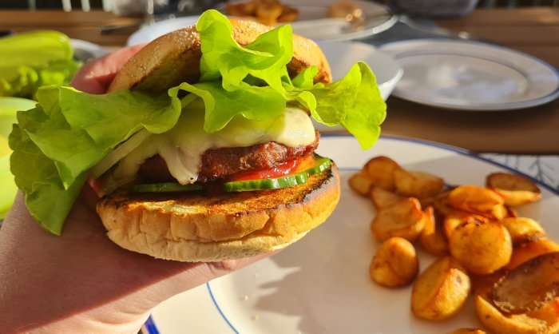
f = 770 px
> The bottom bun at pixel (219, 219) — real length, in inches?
3.9 in
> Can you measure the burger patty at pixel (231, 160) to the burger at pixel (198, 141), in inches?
0.7 in
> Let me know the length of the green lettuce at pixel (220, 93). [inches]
6.3 in
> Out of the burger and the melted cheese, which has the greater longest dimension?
the burger
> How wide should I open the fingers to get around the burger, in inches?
4.1 in
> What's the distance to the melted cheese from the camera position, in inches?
13.5 in
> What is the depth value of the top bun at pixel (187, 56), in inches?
13.3 in
